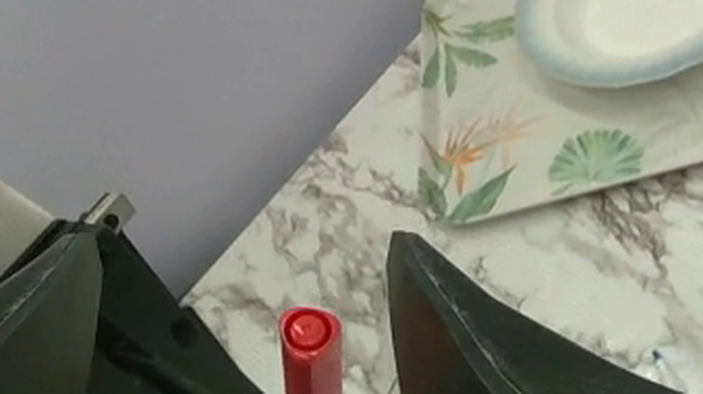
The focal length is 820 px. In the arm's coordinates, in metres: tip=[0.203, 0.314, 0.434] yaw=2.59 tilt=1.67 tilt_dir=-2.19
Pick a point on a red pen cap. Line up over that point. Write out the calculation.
Red pen cap: at (308, 365)
Where the gripper would land: (307, 309)
Gap right in the image ≈ -0.004 m
Gap up in the image ≈ -0.008 m
Image right, in the arm's axes = (cos(yaw), sin(yaw)) = (cos(2.59), sin(2.59)) = (-0.852, 0.524)
Image up, in the arm's axes = (-sin(yaw), cos(yaw)) = (-0.524, -0.852)
Move = gap right * image right + gap up * image up = -0.004 * (-0.852, 0.524) + (-0.008) * (-0.524, -0.852) = (0.008, 0.005) m
Goal = tip + move = (0.203, 0.314) + (0.008, 0.005) = (0.211, 0.319) m
Distance to move = sqrt(0.008^2 + 0.005^2) = 0.009 m
Lined up to begin with (within 0.02 m)? 0.009 < 0.02, so yes
